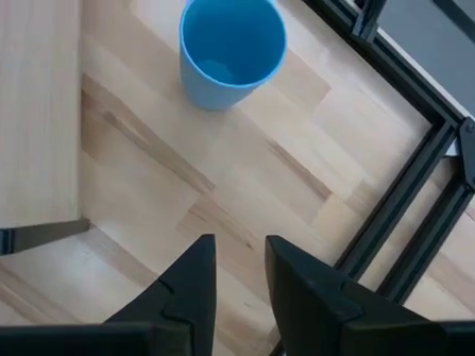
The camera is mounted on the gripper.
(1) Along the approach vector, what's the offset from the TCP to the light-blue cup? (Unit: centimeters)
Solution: 23 cm
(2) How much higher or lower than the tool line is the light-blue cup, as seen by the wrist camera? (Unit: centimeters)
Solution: 8 cm up
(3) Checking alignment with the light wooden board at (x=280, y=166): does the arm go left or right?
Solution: right
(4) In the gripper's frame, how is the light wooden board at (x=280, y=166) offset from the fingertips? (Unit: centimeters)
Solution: 5 cm right, then 4 cm down, then 24 cm forward
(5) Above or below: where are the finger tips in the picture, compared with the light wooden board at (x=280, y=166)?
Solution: below
